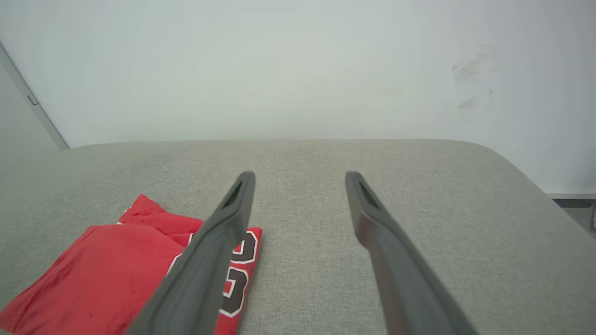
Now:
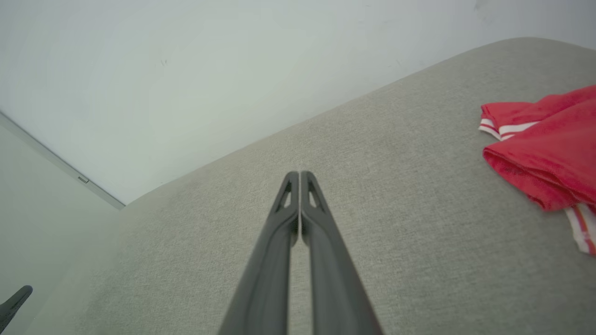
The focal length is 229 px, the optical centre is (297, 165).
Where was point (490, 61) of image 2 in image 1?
[457, 157]
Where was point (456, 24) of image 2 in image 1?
[441, 113]
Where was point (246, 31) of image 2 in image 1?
[271, 37]
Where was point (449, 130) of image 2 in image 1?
[413, 202]
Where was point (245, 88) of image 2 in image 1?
[248, 86]
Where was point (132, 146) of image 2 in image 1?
[105, 90]
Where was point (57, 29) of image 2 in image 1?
out of view
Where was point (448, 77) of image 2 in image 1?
[424, 156]
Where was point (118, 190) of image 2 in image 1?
[67, 127]
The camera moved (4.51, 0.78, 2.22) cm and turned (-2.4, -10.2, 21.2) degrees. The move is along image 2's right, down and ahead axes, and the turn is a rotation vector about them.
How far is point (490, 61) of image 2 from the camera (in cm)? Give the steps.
Match in image 1: (457, 157)
Lens distortion: too large to triangulate
Depth ≈ 34.2 cm
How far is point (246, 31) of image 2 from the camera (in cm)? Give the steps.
Match in image 1: (271, 37)
Lens distortion: small
Corrected for the turn = (271, 37) rotated by (2.4, 10.2, -21.2) degrees = (265, 38)
Parallax in x = 265 − 246 = 19 px
Pixels from centre = 265 − 297 = -32 px
Depth = (focal length × move right − pixels from centre × move ahead) ÷ parallax = (229 × 4.51 − (-32) × 2.22) ÷ 19 = (1032.79 − (-71.04)) ÷ 19 = 1103.83 ÷ 19 = 58.1 cm
